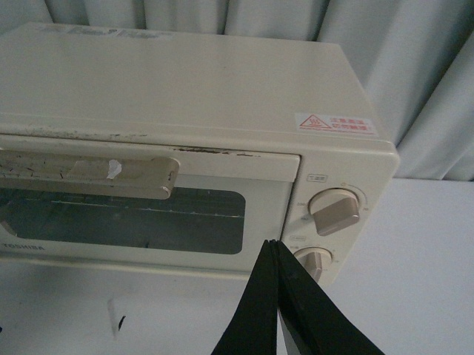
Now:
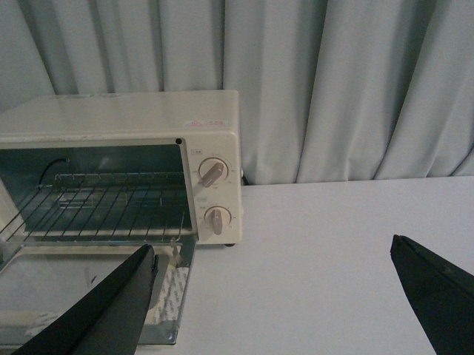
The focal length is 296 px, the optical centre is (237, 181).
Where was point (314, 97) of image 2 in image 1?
[455, 67]
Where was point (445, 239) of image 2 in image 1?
out of view
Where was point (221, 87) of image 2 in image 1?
[315, 36]
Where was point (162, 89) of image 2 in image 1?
[222, 31]
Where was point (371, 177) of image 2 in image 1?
[470, 178]
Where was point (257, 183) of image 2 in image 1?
hidden
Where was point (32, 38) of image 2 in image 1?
out of view
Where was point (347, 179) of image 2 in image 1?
[442, 178]
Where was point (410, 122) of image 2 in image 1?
out of view
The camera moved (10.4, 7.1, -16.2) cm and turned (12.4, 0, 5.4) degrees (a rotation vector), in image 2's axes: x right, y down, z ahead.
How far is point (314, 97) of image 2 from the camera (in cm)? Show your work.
Same point in image 1: (455, 67)
Lens distortion: small
With the camera's turn undone = (455, 67) rotated by (-12.4, 0, -5.4) degrees = (433, 118)
Disparity in x = 433 − 314 = 119 px
Pixels from centre = 433 − 237 = 196 px
Depth = (focal length × move right − pixels from centre × move ahead) ÷ disparity = (296 × 10.4 − 196 × (-16.2)) ÷ 119 = (3078.4 − (-3175.2)) ÷ 119 = 6253.6 ÷ 119 = 52.6 cm
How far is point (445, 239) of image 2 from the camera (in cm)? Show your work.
Same point in image 1: out of view, so can't triangulate
Estimated depth ≈ 48.1 cm
